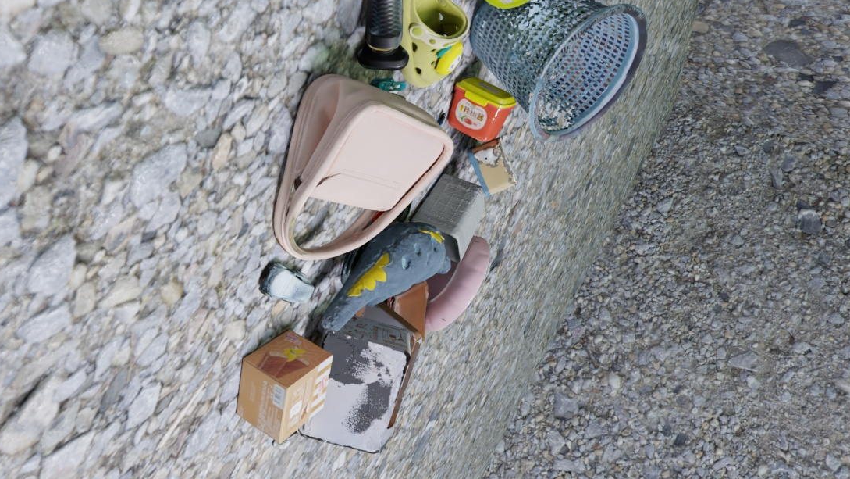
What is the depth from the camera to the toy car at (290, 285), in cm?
89.3
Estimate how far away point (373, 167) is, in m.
0.81
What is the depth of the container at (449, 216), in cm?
122.2
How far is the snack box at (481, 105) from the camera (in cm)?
115.2
